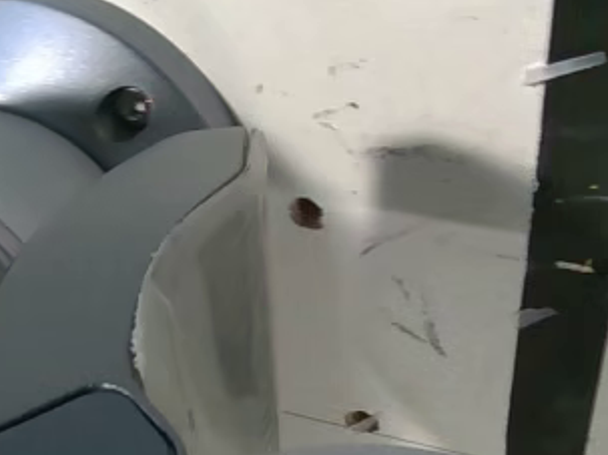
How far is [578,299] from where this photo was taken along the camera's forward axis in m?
0.185

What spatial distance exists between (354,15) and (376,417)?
0.119 meters

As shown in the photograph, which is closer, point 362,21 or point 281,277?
point 362,21

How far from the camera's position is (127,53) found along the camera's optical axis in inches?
6.94

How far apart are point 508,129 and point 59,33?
0.103 meters

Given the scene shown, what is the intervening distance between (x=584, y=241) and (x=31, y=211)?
0.394ft

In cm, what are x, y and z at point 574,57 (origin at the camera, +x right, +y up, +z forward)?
(5.3, 3.3, 15.6)

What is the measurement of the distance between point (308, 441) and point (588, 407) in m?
0.086

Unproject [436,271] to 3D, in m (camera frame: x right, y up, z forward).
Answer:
(0.032, -0.011, 0.194)

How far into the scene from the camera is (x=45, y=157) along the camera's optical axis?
172mm

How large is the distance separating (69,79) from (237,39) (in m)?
0.040

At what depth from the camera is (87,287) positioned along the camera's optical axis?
8.4cm

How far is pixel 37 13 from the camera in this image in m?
0.179

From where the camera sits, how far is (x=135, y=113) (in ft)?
0.597

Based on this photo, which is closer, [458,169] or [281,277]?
[458,169]

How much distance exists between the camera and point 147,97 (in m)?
0.178

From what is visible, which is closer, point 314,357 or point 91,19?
point 91,19

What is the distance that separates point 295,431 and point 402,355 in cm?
5.2

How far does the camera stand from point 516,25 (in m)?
0.156

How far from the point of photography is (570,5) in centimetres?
15.1

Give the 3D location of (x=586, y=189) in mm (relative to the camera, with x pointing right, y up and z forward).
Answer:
(60, 8, 170)
